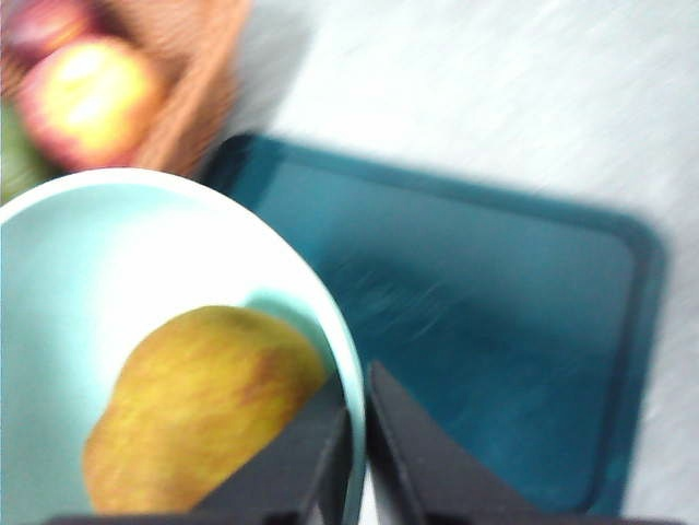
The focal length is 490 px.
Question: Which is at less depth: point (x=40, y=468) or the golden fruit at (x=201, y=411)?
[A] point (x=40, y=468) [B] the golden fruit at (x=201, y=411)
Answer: [B]

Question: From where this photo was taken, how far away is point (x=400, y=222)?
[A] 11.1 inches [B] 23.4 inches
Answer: [A]

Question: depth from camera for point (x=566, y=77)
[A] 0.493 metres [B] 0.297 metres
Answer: [B]

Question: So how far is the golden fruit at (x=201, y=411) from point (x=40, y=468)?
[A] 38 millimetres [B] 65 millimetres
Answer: [B]

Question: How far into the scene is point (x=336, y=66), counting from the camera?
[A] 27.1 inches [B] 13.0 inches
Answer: [B]

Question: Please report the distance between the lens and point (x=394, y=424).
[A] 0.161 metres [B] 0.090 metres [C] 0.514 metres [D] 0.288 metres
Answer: [B]

